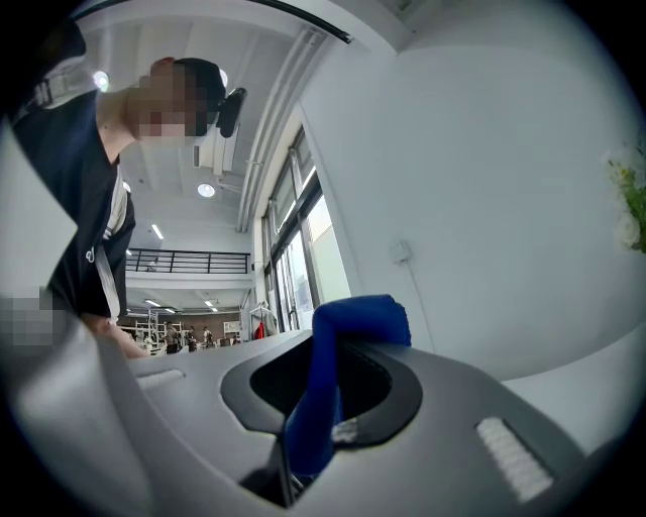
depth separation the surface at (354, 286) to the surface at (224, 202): 3.77 metres
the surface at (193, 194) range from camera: 3.81 metres
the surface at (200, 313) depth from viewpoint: 5.15 metres
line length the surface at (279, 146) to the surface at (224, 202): 3.14 metres
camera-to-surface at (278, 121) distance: 2.43 metres
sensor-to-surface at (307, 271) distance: 1.87 metres
